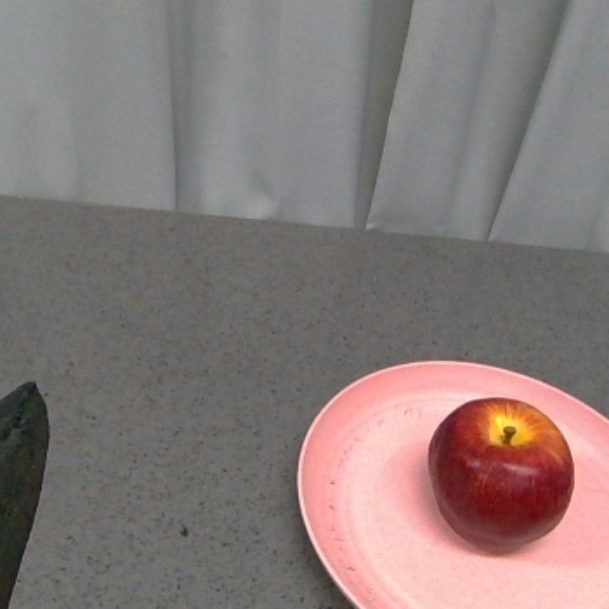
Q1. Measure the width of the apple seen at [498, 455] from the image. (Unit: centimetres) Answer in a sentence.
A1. Edge to edge, the apple seen at [498, 455] spans 7.7 centimeters.

